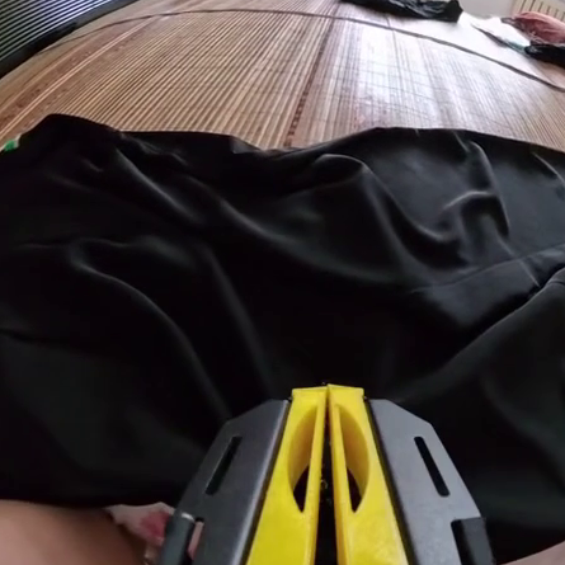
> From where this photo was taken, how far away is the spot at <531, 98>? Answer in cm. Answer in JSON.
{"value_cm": 64.8}
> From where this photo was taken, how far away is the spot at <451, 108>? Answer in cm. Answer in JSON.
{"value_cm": 53.1}
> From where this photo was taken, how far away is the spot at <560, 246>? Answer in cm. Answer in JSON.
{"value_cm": 35.1}
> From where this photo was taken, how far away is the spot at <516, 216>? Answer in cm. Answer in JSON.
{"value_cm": 37.0}
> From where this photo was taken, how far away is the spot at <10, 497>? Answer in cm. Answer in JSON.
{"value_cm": 16.0}
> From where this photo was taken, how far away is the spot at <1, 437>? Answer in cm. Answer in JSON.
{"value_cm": 17.1}
